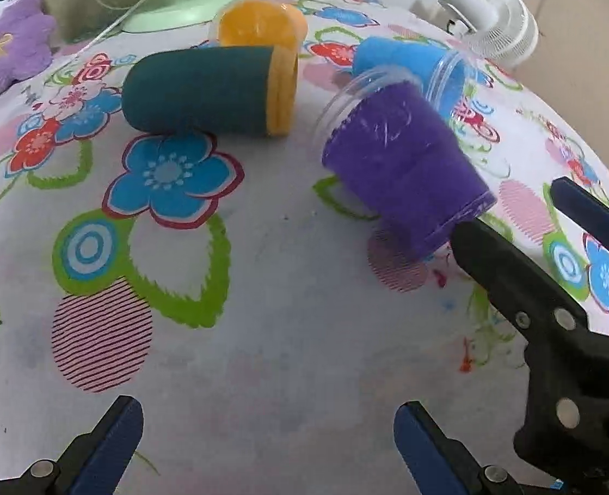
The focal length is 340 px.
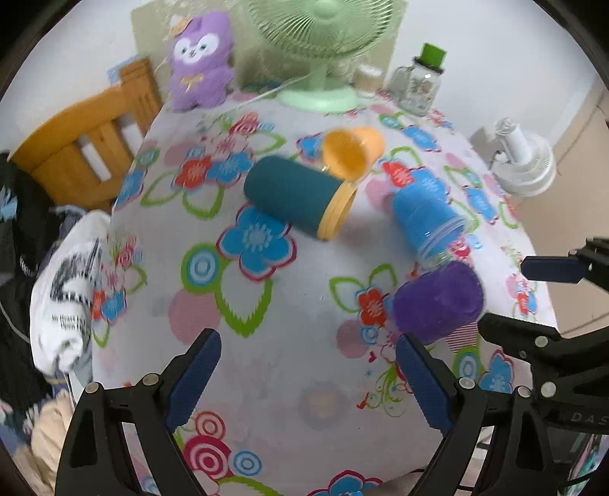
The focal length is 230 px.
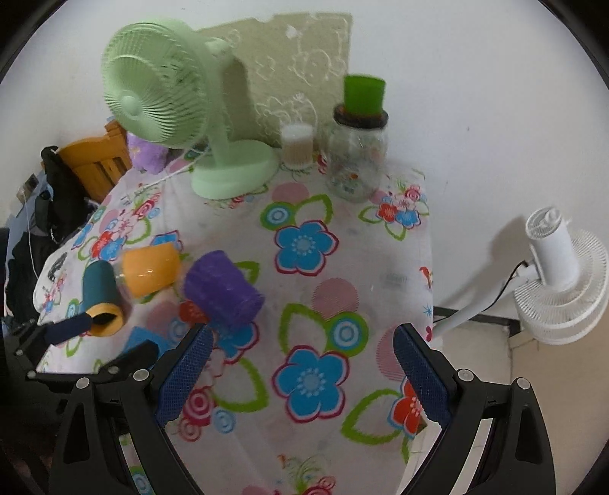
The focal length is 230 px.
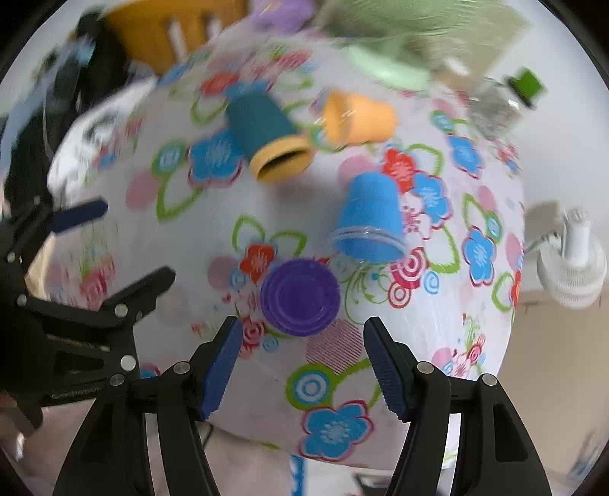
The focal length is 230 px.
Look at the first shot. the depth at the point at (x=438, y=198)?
139 mm

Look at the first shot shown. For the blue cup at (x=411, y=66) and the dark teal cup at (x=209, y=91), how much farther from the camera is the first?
27 mm

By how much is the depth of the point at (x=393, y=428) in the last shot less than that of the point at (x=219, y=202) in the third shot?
156 mm

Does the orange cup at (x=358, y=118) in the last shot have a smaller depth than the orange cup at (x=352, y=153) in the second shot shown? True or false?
true

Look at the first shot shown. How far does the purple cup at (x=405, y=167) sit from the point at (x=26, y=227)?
226 mm

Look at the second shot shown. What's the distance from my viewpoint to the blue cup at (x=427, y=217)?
214 mm

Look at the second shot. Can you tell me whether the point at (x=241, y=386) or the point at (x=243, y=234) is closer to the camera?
the point at (x=241, y=386)

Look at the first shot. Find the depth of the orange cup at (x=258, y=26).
239 mm

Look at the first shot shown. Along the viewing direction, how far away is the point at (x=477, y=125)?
268 mm

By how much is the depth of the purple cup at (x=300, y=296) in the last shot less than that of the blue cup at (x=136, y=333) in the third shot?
45 mm

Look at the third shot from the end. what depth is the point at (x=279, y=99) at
384 mm

